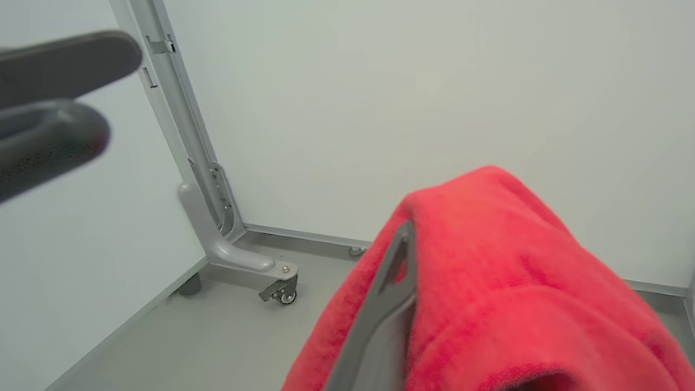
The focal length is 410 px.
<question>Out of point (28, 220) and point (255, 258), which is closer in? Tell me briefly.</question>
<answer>Point (28, 220) is the nearer one.</answer>
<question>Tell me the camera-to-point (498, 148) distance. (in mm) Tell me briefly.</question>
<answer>Its depth is about 601 millimeters.</answer>
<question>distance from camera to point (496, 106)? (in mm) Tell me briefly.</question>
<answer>About 572 millimeters.</answer>
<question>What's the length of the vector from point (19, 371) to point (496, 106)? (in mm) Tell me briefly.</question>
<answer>The distance is about 774 millimeters.</answer>
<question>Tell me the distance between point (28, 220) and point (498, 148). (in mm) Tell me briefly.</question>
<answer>About 672 millimeters.</answer>
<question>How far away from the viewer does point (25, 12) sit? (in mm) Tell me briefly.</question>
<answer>I'd say 568 millimeters.</answer>
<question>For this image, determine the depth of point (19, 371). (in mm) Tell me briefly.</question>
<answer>Estimated at 613 millimeters.</answer>
